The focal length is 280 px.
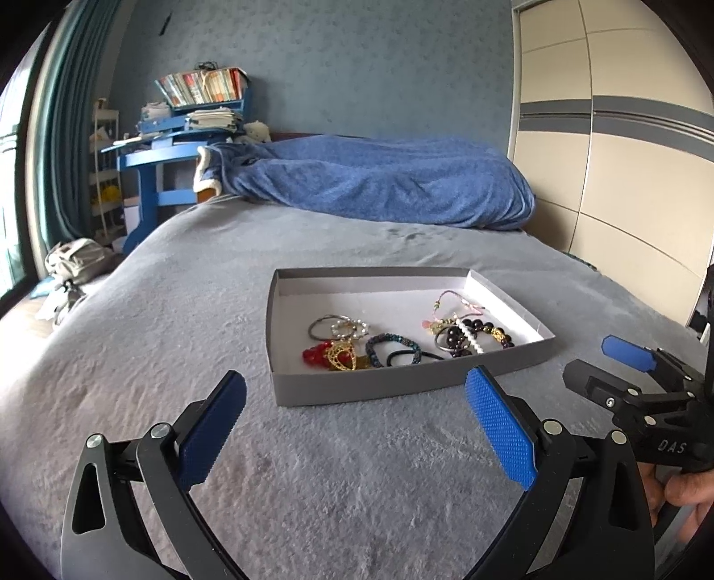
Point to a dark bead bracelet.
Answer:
(455, 339)

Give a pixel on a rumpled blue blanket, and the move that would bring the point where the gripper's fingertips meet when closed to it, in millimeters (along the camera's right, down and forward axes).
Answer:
(379,183), offset (84, -446, 825)

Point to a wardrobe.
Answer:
(625, 156)

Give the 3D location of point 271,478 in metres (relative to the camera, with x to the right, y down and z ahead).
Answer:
(-0.052, 0.112, 0.135)

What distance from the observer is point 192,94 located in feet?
3.558

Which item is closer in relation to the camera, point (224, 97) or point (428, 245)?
point (428, 245)

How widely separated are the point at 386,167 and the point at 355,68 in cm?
100.0

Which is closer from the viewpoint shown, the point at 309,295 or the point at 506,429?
the point at 506,429

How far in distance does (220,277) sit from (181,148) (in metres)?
1.205

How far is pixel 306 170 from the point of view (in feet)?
3.136

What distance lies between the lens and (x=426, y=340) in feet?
0.936

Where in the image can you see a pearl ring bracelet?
(348, 329)

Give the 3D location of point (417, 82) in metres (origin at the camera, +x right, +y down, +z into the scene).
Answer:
(0.405, -1.437, 1.420)

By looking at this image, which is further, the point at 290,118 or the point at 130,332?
the point at 290,118

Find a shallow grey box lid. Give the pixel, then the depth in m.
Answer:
(357, 391), 0.195 m

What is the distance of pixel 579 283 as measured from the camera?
0.529 m

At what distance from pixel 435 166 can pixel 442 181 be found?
8.1 cm

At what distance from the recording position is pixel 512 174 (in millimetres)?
961

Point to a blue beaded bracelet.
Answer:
(393, 346)

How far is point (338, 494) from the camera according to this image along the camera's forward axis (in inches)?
5.17

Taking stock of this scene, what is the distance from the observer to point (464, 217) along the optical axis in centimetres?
95.1

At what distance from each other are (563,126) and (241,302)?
6.494 feet

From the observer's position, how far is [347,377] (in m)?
0.185
